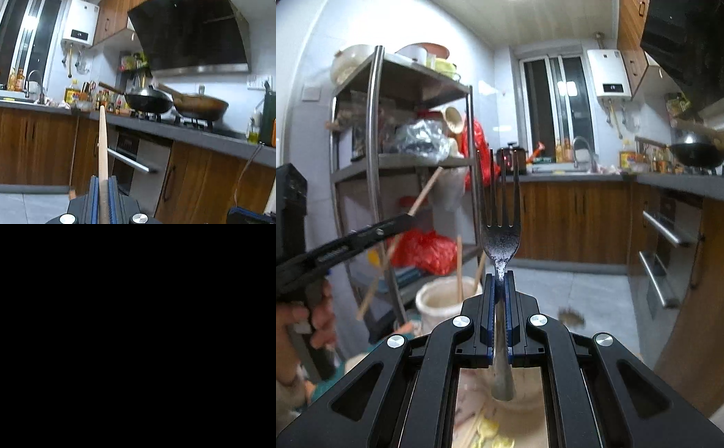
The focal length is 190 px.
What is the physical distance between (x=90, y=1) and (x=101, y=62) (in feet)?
2.933

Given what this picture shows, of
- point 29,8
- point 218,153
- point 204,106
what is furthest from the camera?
point 29,8

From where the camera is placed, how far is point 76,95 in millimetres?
1929

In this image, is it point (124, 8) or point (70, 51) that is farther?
point (70, 51)

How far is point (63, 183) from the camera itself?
1.510m

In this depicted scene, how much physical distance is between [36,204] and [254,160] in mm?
1480

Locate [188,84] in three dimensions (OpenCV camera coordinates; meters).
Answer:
(0.391, -0.218, 1.414)

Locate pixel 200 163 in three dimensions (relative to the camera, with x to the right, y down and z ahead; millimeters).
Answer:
(214, 164, 595)

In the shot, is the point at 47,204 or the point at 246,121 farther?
the point at 47,204

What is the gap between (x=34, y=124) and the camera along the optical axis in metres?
1.335

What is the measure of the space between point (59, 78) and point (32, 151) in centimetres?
93.5

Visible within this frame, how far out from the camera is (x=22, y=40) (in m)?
1.788

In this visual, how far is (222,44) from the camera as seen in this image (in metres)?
1.032

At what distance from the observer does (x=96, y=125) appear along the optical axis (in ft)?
4.114

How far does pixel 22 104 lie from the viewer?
49.46 inches

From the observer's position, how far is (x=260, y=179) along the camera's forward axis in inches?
16.58

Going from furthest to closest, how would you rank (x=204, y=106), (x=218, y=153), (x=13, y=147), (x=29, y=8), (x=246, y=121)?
(x=29, y=8)
(x=13, y=147)
(x=246, y=121)
(x=204, y=106)
(x=218, y=153)

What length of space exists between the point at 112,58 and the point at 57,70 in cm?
62.9

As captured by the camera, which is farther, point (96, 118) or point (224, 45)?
point (96, 118)

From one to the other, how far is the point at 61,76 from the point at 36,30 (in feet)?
2.260

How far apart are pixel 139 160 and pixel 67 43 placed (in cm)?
169.6

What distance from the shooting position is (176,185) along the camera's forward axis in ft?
2.147

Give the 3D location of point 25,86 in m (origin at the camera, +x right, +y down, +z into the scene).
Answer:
(-1.170, -0.306, 1.750)
